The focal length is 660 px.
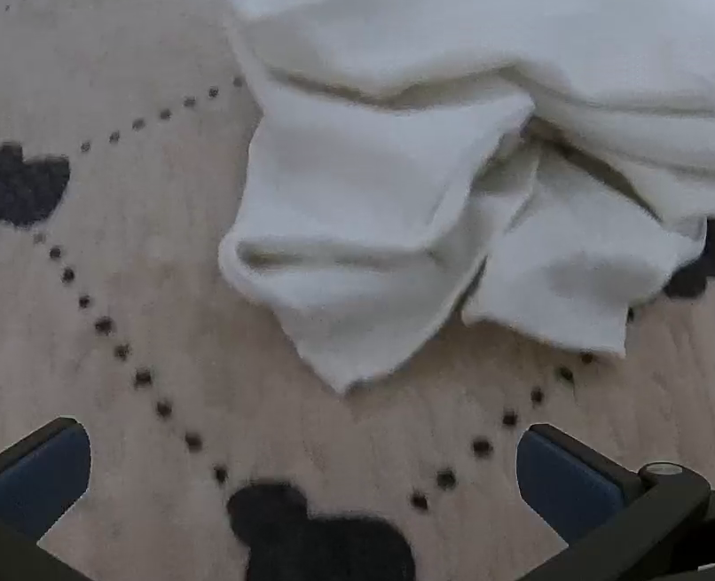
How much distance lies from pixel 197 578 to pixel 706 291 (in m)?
0.22

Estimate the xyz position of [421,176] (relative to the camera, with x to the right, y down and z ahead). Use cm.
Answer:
(2.0, -3.6, 20.7)

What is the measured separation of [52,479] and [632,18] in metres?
0.27

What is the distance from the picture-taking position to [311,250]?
0.646 feet

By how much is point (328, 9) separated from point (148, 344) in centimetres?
13.6

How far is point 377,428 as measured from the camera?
0.21 metres

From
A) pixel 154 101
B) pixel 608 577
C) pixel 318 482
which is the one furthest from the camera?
pixel 154 101

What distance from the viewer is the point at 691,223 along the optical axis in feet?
0.82

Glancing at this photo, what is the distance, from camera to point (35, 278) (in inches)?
9.53

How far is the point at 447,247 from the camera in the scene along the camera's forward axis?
0.21 metres

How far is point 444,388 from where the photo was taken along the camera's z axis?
21.9 cm

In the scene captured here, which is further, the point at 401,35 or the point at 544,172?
the point at 544,172

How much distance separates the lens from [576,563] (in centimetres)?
7.0

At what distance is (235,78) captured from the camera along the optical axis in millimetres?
331

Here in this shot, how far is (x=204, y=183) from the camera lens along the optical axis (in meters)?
0.28

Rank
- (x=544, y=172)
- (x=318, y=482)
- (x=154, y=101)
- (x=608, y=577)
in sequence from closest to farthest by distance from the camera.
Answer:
(x=608, y=577) → (x=318, y=482) → (x=544, y=172) → (x=154, y=101)

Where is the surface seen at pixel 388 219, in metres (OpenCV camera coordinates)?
(0.010, -0.022, 0.207)

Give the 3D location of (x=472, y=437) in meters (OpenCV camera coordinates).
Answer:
(0.037, 0.047, 0.208)

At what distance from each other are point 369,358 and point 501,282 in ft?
0.16

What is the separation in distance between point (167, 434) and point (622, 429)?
5.95 inches

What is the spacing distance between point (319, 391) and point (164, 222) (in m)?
0.10

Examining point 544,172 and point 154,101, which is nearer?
point 544,172
